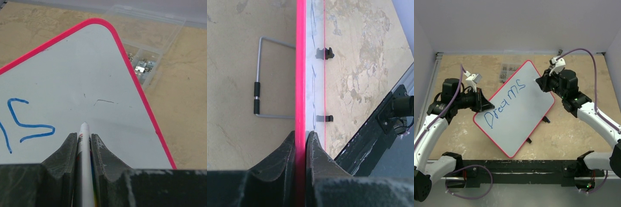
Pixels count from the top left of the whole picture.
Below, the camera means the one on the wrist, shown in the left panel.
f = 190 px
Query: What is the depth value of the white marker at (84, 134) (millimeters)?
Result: approx. 135 millimeters
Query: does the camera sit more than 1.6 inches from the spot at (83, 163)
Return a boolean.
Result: true
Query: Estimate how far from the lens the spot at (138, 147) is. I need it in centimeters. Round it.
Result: approx. 24 centimeters
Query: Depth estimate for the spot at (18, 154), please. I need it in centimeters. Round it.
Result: approx. 21 centimeters
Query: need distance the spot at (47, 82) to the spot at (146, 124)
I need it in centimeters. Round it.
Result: approx. 13 centimeters
